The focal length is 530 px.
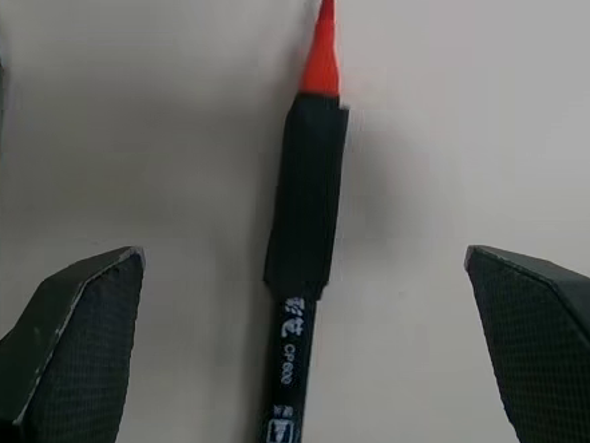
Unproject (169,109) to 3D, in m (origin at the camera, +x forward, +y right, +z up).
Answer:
(0.122, -0.030, 0.026)

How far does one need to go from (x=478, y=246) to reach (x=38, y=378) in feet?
0.261

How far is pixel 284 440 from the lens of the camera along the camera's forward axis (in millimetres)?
115

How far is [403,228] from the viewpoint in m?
0.129

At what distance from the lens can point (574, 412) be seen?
71 millimetres

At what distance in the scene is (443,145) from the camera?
13.4 centimetres

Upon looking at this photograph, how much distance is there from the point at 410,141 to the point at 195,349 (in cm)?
7.2

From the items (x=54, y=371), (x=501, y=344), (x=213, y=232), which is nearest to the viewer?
(x=54, y=371)

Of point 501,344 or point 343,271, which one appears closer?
point 501,344

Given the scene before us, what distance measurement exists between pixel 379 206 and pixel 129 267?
2.46 inches

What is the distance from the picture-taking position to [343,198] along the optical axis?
128 millimetres

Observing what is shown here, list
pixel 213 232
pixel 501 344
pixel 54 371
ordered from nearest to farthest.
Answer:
1. pixel 54 371
2. pixel 501 344
3. pixel 213 232

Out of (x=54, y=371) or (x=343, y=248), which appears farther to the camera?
(x=343, y=248)

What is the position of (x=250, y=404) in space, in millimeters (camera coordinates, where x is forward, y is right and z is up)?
(119, -10, -41)

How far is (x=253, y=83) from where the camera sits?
12.7cm

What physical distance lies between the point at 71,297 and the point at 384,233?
78mm

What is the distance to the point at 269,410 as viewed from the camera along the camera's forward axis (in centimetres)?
11.6

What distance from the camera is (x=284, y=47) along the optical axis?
12.9 cm

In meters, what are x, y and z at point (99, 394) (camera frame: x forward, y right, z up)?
(0.075, -0.028, -0.025)

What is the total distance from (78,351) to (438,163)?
0.317 ft

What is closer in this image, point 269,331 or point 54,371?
point 54,371

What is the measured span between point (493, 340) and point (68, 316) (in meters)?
0.071

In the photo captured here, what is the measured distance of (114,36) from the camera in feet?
0.397
